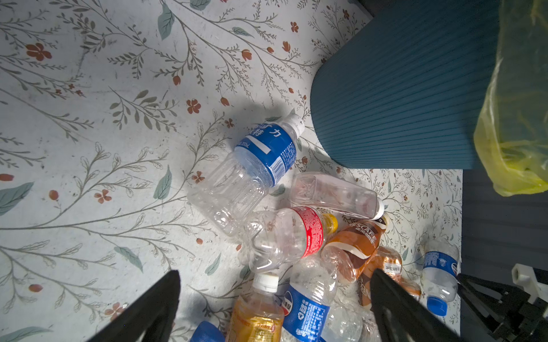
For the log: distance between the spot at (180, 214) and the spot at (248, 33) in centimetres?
Around 24.3 cm.
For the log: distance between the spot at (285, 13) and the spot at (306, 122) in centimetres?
Around 16.4 cm.
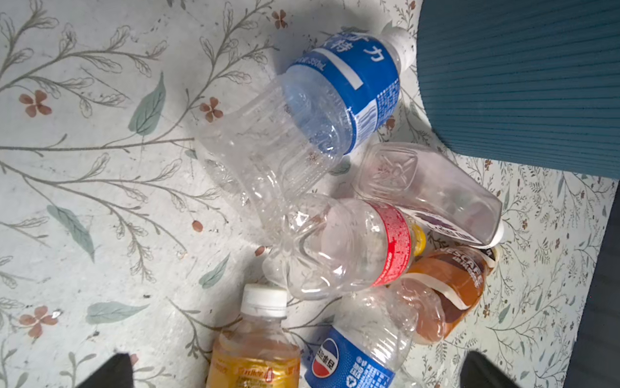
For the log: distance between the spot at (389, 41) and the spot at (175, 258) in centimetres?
Around 19.2 cm.
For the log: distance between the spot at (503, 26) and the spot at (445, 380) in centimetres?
Around 36.7 cm.
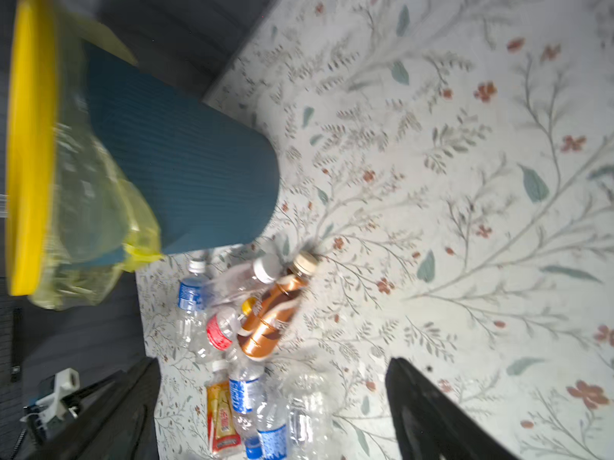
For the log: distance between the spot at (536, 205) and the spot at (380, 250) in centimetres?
Around 13.9 cm.
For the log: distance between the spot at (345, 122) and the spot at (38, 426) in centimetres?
Around 59.6 cm.
